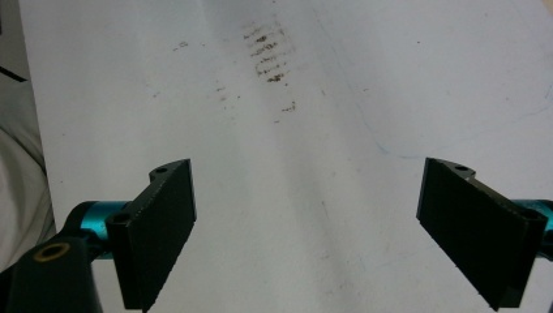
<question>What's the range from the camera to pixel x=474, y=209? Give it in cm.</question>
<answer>7.8</answer>
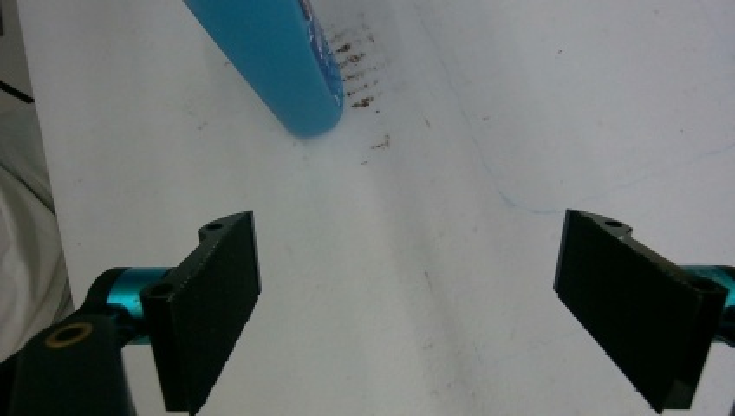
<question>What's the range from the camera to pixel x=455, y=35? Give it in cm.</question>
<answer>26.9</answer>
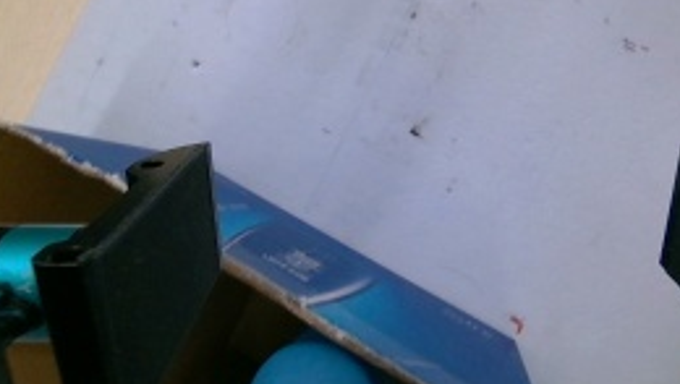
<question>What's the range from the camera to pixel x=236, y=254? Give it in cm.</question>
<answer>21.9</answer>
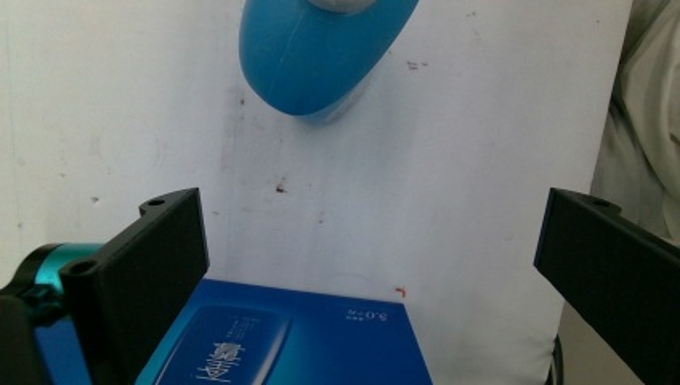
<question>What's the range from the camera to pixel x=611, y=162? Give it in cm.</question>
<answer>39.8</answer>
